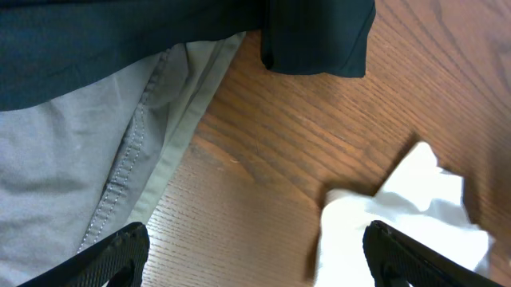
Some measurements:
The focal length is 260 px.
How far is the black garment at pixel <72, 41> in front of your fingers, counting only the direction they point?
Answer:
about 8.0cm
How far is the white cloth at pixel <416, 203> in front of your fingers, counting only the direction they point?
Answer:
about 14.8cm
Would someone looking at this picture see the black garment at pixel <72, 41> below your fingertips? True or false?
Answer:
false
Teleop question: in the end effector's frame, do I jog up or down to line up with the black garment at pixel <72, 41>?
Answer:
up
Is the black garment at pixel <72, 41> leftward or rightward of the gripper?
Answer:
left
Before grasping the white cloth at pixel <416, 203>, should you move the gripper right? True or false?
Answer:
true
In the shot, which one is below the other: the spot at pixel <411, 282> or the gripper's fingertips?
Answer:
the spot at pixel <411, 282>
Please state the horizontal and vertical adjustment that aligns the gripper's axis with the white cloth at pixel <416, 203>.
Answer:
16.9cm to the right, 10.6cm down
